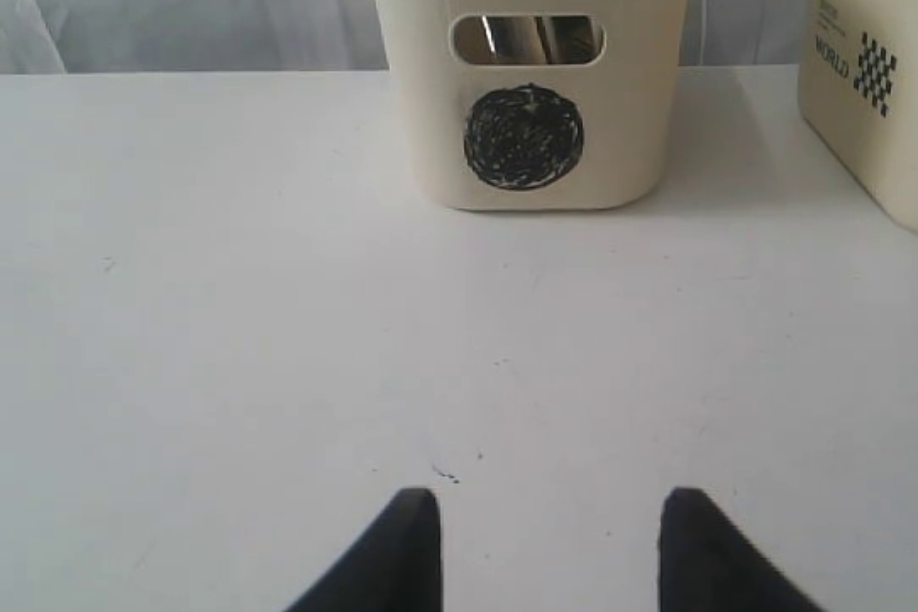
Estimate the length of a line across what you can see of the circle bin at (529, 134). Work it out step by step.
Physical size ≈ 15.5 cm
Edge pixels: (393, 83), (674, 83)
Apparent size = 674 - 393 = 281 px
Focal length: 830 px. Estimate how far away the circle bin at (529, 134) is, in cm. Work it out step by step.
Depth = focal length × physical size / apparent size = 830 × 15.5 / 281 = 45.8 cm
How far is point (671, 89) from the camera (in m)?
0.475
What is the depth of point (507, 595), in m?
0.286
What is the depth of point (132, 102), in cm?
65.0
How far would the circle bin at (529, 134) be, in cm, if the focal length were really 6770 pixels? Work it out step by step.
Depth = focal length × physical size / apparent size = 6770 × 15.5 / 281 = 373.4 cm
